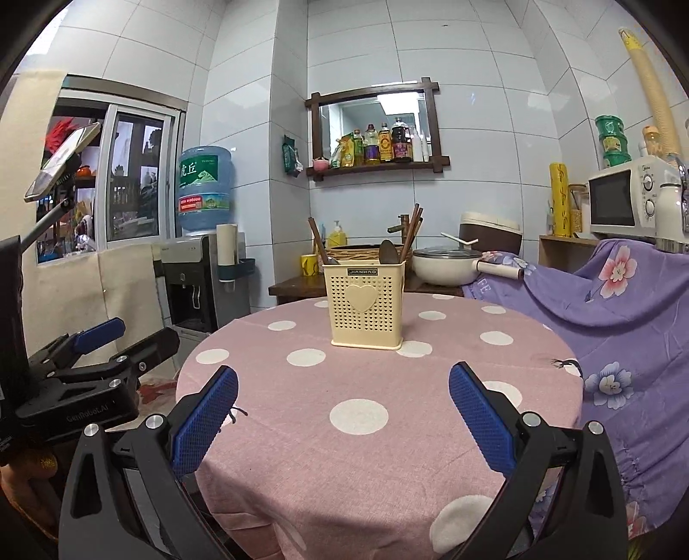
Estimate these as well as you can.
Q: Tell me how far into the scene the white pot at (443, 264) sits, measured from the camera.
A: 89 centimetres
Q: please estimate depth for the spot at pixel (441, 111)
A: 112 centimetres
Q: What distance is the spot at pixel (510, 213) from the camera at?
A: 113 centimetres
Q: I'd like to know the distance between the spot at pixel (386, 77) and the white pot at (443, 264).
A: 117 centimetres
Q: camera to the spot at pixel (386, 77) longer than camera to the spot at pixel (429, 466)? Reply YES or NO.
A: YES
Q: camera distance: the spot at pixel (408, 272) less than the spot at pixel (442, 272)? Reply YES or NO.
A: NO
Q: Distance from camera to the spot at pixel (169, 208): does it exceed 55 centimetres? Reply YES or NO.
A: YES
